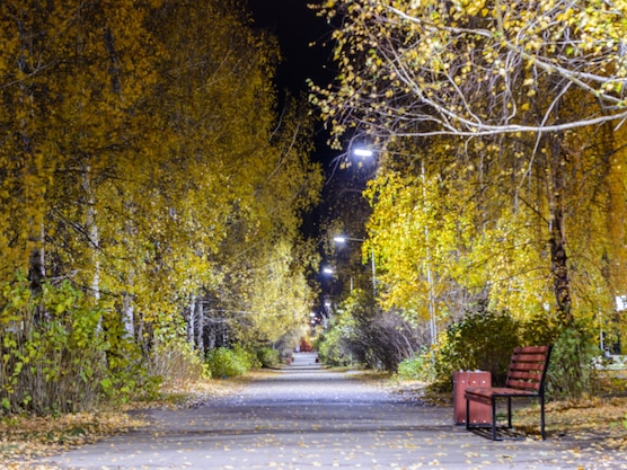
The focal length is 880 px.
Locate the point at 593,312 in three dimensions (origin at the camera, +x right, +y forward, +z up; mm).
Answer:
(5208, 16346, -1446)

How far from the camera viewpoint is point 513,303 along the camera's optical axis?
19.5m

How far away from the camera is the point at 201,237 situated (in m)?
20.5

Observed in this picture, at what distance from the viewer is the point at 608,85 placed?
8.27 m

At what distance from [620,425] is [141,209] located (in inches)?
428

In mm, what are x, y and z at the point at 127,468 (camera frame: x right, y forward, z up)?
(-1810, 8591, -2277)

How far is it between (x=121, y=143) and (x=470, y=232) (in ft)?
22.5

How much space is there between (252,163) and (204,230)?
617cm

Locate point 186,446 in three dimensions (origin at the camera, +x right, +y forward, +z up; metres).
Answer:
(-1.51, 10.51, -2.53)

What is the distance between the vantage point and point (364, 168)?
22419mm

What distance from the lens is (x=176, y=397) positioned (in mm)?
20430

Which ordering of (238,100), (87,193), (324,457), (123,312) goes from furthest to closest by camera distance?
(238,100) → (123,312) → (87,193) → (324,457)

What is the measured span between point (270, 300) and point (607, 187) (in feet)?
80.3

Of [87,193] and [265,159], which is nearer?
[87,193]

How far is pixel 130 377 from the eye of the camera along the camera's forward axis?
613 inches

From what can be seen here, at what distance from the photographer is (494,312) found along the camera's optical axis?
69.0 feet

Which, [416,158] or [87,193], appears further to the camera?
[87,193]

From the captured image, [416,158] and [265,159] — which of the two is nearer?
[416,158]

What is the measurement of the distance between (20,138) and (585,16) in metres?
12.1

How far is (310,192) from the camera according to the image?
131 feet

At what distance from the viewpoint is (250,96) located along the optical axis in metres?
29.6

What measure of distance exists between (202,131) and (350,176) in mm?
20638

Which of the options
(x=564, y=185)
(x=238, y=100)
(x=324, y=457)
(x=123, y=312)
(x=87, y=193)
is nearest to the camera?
(x=324, y=457)
